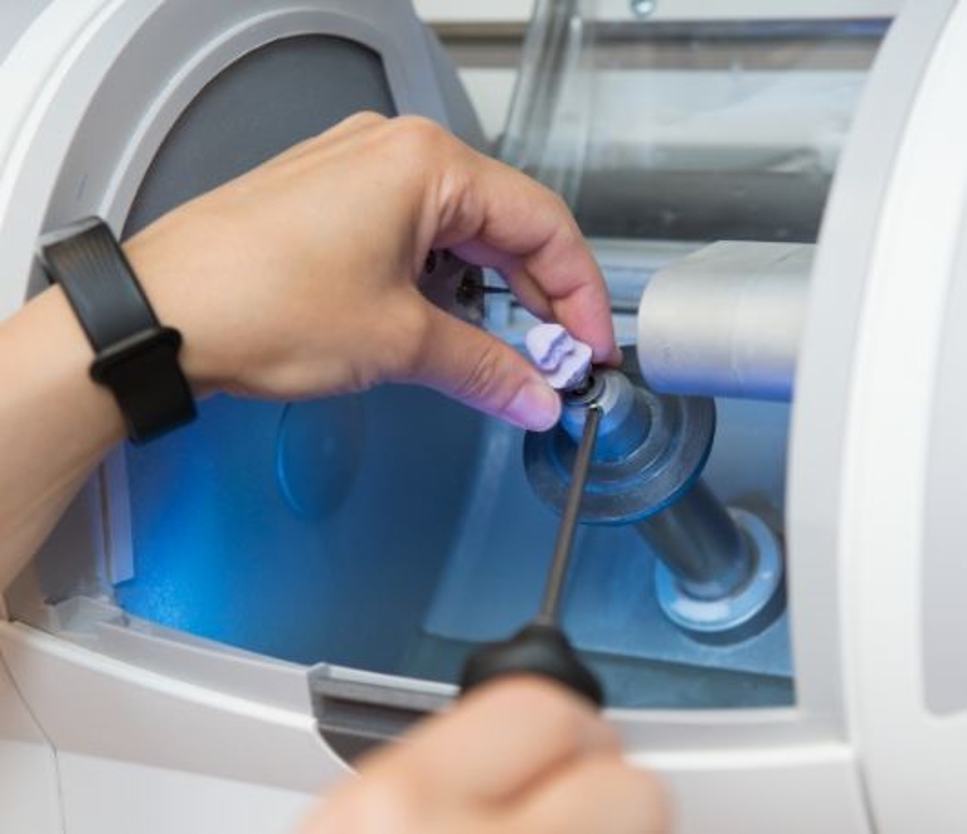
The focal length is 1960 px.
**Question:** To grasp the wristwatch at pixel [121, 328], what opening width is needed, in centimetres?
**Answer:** I'd put it at 1.8 centimetres.

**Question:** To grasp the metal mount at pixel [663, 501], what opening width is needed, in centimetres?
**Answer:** I'd put it at 4.9 centimetres.

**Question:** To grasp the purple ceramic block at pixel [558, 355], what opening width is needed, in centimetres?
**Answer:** I'd put it at 1.4 centimetres.

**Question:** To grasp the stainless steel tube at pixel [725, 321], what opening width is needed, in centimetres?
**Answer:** I'd put it at 4.4 centimetres.

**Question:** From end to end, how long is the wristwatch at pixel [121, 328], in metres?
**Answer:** Best guess, 0.060 metres.

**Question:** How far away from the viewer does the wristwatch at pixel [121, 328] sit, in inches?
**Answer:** About 20.1 inches.

